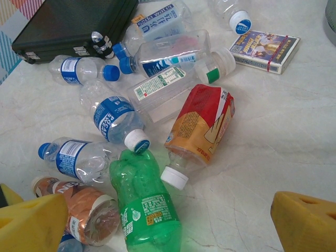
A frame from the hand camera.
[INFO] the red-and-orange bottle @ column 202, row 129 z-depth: 236 millimetres
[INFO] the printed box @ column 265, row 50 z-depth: 309 millimetres
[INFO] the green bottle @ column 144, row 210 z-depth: 207 millimetres
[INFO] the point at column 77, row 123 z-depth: 393 millimetres
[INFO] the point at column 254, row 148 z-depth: 261 millimetres
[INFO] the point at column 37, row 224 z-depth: 74 millimetres
